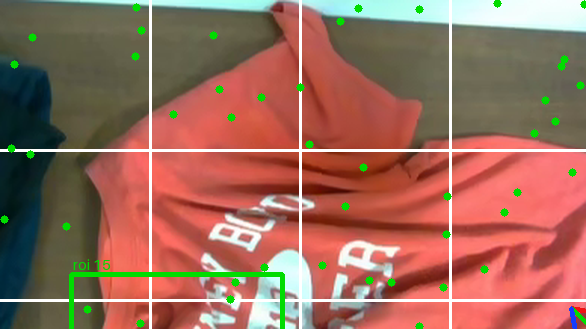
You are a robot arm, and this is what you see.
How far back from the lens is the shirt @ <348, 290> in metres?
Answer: 0.443
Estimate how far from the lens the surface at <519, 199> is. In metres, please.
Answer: 0.518
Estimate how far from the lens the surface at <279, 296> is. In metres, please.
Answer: 0.421
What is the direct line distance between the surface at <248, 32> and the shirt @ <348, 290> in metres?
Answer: 0.266
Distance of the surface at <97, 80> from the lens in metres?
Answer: 0.438
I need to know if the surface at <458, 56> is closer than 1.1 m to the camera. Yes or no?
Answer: Yes.
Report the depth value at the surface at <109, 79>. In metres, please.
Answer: 0.442
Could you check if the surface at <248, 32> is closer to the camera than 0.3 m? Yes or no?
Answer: No.
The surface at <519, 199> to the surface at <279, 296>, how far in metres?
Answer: 0.265
